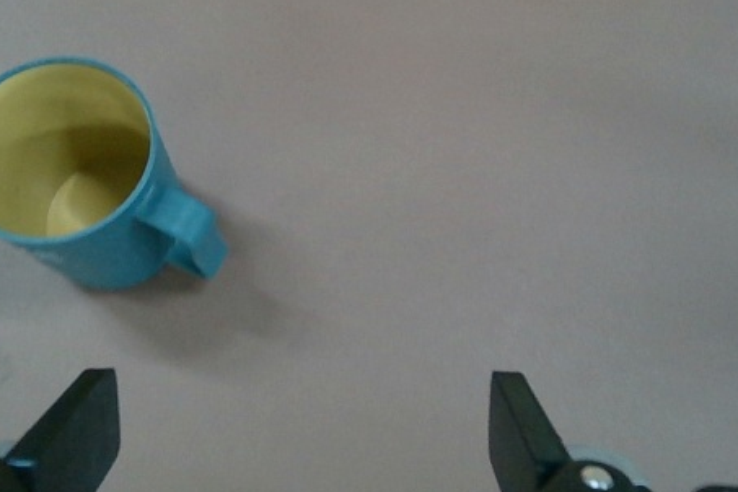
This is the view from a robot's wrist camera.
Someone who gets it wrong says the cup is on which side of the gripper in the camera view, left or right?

right

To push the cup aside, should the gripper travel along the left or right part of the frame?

left

